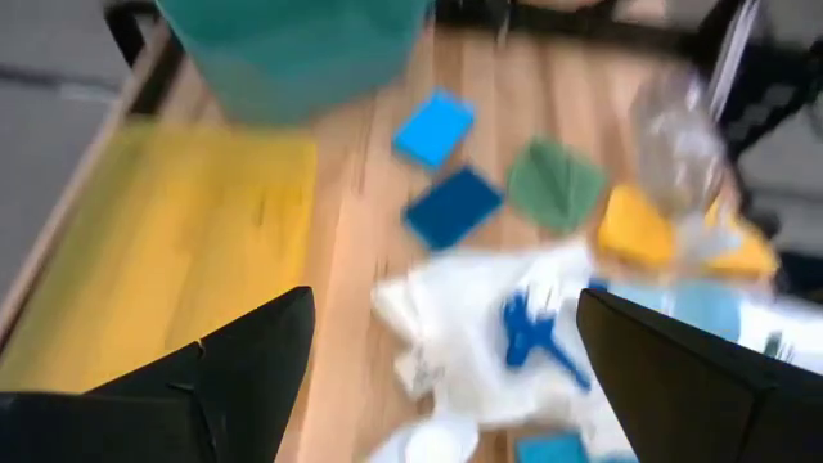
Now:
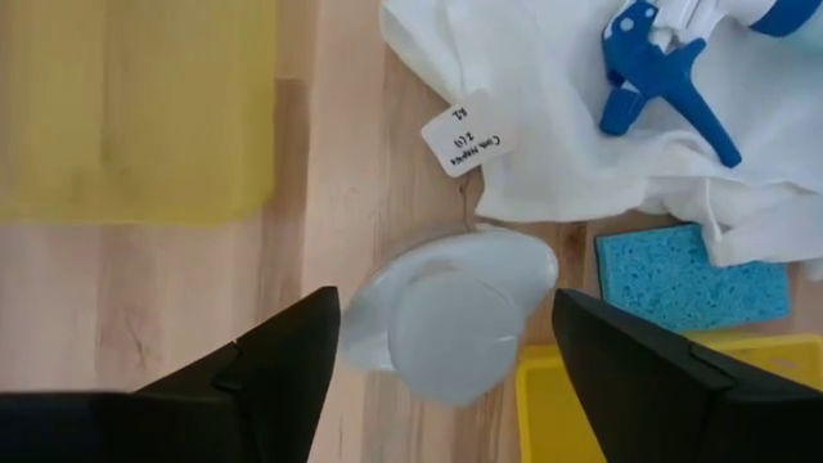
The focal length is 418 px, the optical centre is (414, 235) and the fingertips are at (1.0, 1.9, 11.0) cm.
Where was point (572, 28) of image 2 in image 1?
[483, 306]
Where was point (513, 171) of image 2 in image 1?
[454, 392]
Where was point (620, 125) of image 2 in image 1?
[517, 362]
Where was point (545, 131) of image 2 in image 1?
[472, 366]
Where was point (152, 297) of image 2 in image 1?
out of view
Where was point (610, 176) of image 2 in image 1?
[513, 395]
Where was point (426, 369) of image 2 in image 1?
out of view
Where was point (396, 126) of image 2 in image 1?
[375, 360]
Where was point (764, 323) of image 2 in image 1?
out of view
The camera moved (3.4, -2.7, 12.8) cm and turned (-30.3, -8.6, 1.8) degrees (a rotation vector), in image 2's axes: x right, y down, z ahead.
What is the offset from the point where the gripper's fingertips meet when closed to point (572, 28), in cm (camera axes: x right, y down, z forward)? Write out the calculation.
Same point in image 1: (483, 306)
Lens distortion: small
With the camera's turn undone = (483, 306) rotated by (30.3, 8.6, -1.8) degrees = (556, 72)
Shift in y = 72 − 28 = 44 px
Pixels from centre = 72 − 235 = -163 px
Depth = (focal length × move down − pixels from centre × move ahead) / shift = (418 × (-2.7) − (-163) × 12.8) / 44 = (-1128.6 − (-2086.4)) / 44 = 957.8 / 44 = 21.8 cm
Right of the camera ≈ 8.4 cm
Down from the camera ≈ -10.9 cm
Offset = (right, down, depth) − fingertips = (8.4, -10.9, 21.8) − (1.0, 1.9, 11.0) = (7.4, -12.8, 10.8) cm
Would the fingertips close on that exact spot? no
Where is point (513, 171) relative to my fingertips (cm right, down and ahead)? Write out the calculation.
Same point in image 1: (454, 392)
Lens distortion: small
With the camera's turn undone = (454, 392) rotated by (30.3, 8.6, -1.8) degrees = (518, 162)
Shift in y = 162 − 171 = -9 px, too small to triangulate
Depth by eye ≈ 22.1 cm
Right of the camera = (x − centre x) × depth / focal length = (513 − 414) × 22.1 / 418 = 5.2 cm
Down from the camera = (y − centre y) × depth / focal length = (171 − 235) × 22.1 / 418 = -3.4 cm
Offset = (right, down, depth) − fingertips = (5.2, -3.4, 22.1) − (1.0, 1.9, 11.0) = (4.2, -5.3, 11.1) cm
Would the fingertips close on that exact spot? no
